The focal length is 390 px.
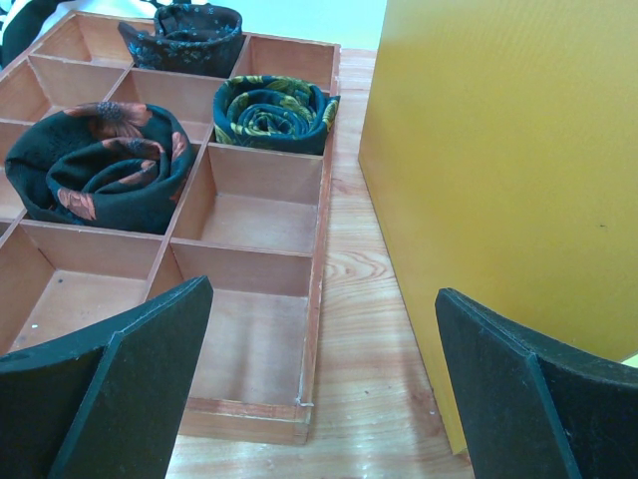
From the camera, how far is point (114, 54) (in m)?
0.389

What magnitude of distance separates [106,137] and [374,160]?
186mm

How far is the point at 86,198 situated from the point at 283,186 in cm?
13.1

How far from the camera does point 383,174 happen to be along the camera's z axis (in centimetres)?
27.9

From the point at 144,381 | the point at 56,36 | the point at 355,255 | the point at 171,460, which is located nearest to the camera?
the point at 144,381

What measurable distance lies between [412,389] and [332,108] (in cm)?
20.3

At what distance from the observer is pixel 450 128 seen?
183mm

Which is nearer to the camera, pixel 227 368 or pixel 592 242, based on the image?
pixel 592 242

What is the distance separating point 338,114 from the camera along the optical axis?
1.258 ft

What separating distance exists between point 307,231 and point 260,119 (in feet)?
0.304

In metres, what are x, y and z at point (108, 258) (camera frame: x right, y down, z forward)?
(-0.132, 0.010, 0.235)

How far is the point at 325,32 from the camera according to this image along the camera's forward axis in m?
0.471

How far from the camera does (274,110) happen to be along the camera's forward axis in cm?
29.9

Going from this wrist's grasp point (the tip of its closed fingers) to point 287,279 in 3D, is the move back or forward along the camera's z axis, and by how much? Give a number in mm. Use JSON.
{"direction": "forward", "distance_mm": 91}

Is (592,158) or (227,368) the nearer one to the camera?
(592,158)

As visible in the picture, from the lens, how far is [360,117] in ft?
1.260

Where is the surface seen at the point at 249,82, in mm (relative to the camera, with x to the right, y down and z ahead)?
(-60, -127, 307)

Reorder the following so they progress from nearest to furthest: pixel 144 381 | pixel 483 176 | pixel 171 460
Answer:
pixel 144 381, pixel 483 176, pixel 171 460

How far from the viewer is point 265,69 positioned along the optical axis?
1.266ft

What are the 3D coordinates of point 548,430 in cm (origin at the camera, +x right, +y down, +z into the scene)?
(4.4, 3.7, 7.5)

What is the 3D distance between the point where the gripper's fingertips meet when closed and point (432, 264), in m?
0.086

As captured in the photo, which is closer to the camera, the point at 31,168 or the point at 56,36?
the point at 31,168

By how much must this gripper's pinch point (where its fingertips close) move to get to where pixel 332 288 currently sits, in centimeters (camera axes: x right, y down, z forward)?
(0.6, 1.2, 11.2)

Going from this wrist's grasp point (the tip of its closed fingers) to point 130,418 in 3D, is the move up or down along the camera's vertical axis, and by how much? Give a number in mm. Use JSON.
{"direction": "down", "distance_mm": 22}

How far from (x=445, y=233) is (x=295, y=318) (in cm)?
10.6

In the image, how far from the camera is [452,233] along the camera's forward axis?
0.615 feet

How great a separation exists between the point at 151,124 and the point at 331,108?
0.127 metres
